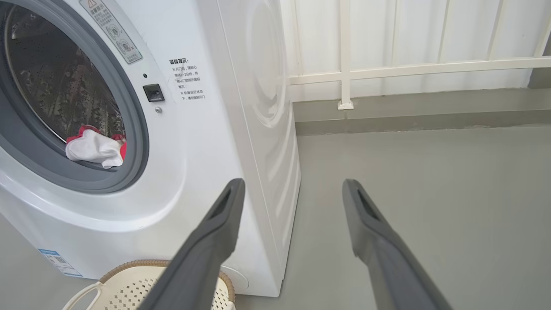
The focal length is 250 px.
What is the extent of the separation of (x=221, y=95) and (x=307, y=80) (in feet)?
3.276

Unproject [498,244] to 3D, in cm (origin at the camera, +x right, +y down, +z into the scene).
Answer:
(53.8, 21.7, 55.0)

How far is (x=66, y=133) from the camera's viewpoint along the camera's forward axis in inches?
21.18

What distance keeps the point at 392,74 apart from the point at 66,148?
3.949 feet

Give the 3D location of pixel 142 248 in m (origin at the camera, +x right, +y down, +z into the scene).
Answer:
(-0.267, 0.188, 0.492)

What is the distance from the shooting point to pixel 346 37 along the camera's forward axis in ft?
3.518

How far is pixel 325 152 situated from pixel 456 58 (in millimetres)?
733

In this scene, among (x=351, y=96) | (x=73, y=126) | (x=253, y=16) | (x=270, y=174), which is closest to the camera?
(x=253, y=16)

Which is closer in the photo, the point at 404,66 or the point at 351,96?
the point at 404,66

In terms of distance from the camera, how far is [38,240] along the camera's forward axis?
1.862 feet

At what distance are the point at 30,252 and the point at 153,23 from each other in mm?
973

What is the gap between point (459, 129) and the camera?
1033mm

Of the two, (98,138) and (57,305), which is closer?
(98,138)

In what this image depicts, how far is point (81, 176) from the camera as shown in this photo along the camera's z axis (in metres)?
0.481

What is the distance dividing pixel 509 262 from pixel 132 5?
0.821 metres

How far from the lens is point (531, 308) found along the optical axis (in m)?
0.421

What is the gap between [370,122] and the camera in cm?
110.9

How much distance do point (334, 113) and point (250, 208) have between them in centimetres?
92.1

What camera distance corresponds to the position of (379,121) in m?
1.099

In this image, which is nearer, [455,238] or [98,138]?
[98,138]

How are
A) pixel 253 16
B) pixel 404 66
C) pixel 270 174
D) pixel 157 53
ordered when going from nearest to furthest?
pixel 157 53
pixel 253 16
pixel 270 174
pixel 404 66

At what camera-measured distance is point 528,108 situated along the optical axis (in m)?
0.953

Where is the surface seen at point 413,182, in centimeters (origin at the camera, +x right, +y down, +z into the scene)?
(45.6, 9.0, 79.3)
